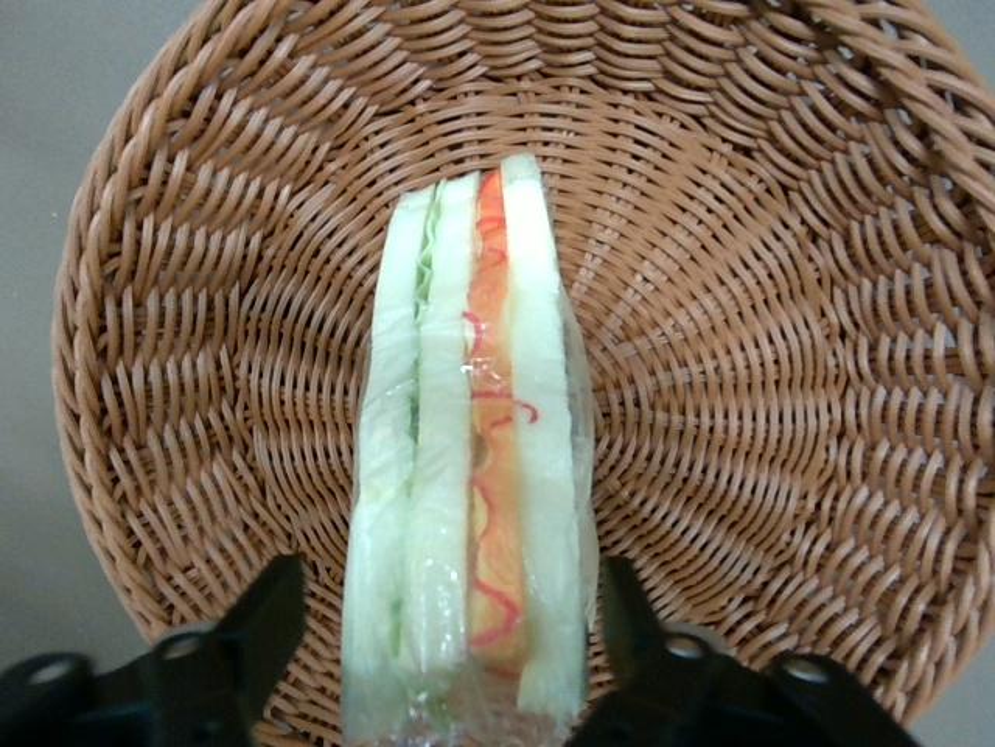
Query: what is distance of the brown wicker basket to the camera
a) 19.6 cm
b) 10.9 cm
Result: a)
